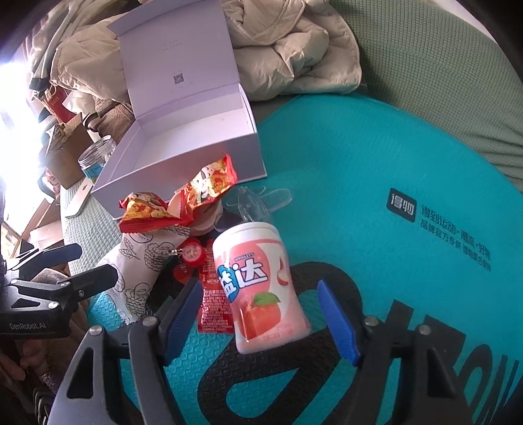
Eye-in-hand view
- From the camera's point of view, is the gum bottle or the teal mat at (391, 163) farther away? Tell me briefly.
- The teal mat.
- I'm about to grab the gum bottle. How wide is it, in cm? Tell me briefly.
- Just about 4.4 cm.
- What is the Euclidean distance between the teal mat and the gum bottle at (261, 288), in cm? Tell me briefly.
- Around 24.0 cm.
